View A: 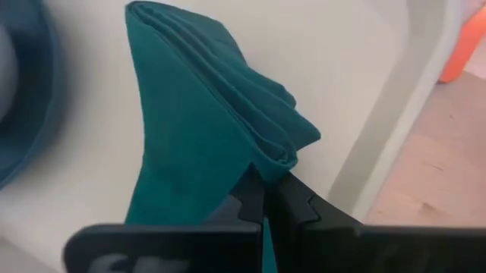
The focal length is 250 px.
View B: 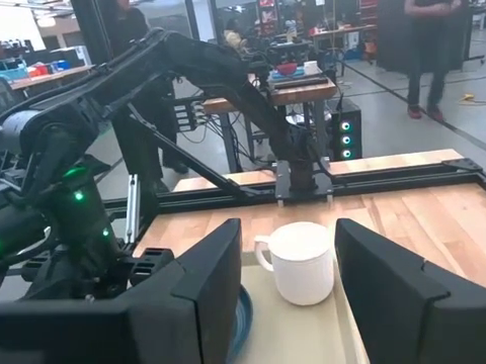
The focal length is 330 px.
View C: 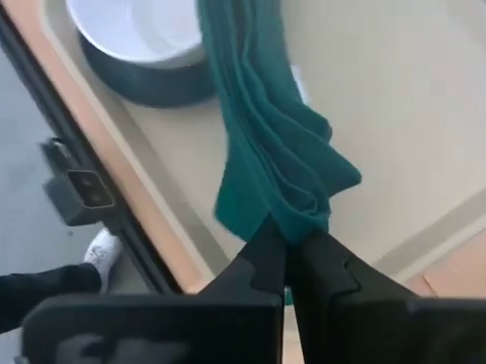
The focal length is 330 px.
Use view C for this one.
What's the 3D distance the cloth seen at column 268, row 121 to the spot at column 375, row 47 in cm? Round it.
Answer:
Roughly 25 cm.
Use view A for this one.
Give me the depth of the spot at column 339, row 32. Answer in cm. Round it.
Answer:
Roughly 18 cm.
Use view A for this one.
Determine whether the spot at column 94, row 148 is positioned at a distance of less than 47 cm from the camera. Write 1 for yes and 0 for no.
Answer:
1
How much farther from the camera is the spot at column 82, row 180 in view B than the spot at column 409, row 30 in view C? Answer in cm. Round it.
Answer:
5 cm.
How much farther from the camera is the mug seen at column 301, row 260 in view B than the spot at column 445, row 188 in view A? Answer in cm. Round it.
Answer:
25 cm.
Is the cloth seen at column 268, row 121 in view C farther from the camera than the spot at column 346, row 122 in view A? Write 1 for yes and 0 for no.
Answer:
0
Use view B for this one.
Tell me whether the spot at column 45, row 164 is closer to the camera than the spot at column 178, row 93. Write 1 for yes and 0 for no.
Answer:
1
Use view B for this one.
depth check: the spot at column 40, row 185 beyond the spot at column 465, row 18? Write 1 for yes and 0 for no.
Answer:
0
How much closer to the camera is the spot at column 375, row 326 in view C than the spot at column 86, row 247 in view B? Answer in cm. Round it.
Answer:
32 cm.
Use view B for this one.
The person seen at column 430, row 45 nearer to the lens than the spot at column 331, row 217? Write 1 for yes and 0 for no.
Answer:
0
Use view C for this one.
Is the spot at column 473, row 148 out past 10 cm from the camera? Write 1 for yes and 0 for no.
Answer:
1
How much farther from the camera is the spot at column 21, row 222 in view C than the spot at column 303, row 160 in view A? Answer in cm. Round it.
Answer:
94 cm.
